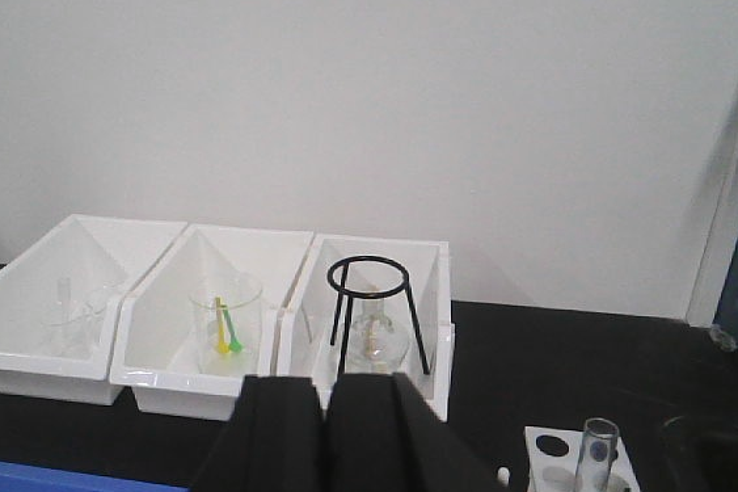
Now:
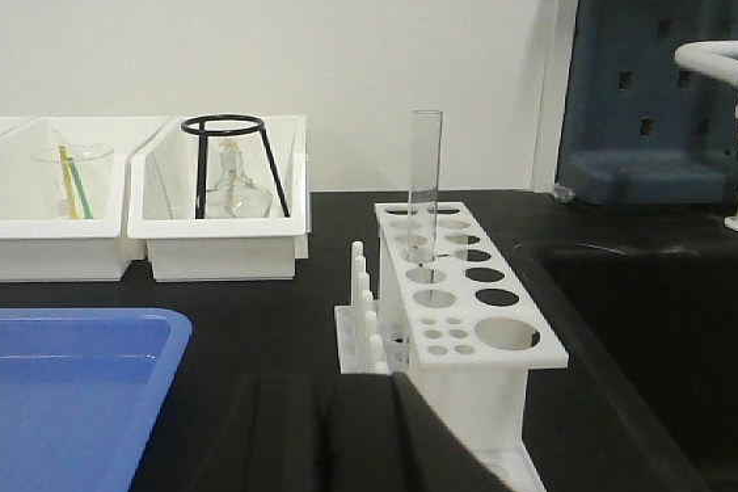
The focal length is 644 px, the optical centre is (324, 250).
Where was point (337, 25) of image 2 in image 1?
[489, 148]
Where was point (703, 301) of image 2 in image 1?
out of view
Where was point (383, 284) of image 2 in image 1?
out of view
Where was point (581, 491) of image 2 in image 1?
out of view
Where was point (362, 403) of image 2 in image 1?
on the gripper
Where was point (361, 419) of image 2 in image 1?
on the gripper
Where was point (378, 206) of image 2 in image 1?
[528, 432]
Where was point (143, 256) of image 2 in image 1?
hidden
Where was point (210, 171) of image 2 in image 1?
[352, 320]
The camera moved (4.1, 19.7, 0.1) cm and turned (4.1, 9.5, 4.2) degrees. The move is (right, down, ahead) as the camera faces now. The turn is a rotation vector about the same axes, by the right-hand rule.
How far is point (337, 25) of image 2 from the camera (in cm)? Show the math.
Same point in image 1: (489, 148)
Lens distortion: small
Corrected for the turn = (489, 148) rotated by (-4.1, -9.5, -4.2) degrees = (372, 189)
Shift in y = 189 - 25 = 164 px
Pixels from centre = 189 - 250 = -61 px
Depth = (focal length · move down - pixels from centre · move ahead) / shift = (644 · 19.7 - (-61) · 0.1) / 164 = (12686.8 - (-6.1)) / 164 = 12692.9 / 164 = 77.4 cm
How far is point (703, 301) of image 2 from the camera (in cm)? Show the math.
Same point in image 1: out of view, so can't triangulate
Estimated depth ≈ 66.5 cm
